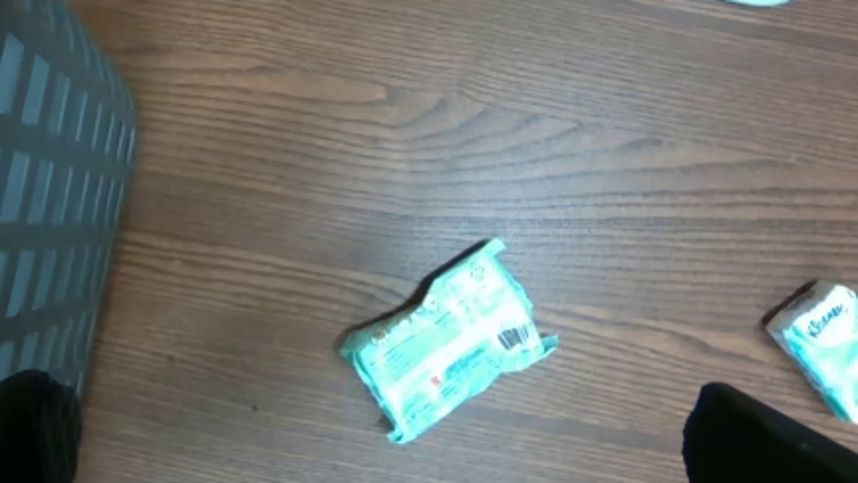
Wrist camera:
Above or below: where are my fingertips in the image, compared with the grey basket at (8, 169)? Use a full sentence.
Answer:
The fingertips appear below the grey basket at (8, 169) in the image.
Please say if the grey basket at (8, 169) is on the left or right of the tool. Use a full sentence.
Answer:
From the hand's current position, the grey basket at (8, 169) is to the left.
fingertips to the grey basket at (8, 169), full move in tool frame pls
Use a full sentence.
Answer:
In the gripper's own frame, the offset from the fingertips to the grey basket at (8, 169) is 0.125 m left, 0.020 m down and 0.128 m forward.
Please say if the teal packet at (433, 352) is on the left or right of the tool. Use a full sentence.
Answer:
From the hand's current position, the teal packet at (433, 352) is to the right.
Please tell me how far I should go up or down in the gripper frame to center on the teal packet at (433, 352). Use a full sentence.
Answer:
The up/down offset of the teal packet at (433, 352) from the tool axis, in gripper coordinates, is 0.188 m down.
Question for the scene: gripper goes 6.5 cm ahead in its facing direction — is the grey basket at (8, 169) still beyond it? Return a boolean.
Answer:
true
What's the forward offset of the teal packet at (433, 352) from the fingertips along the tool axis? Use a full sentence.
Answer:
Projected onto the approach axis, the distance from the fingertips to the teal packet at (433, 352) comes to 0.230 m.
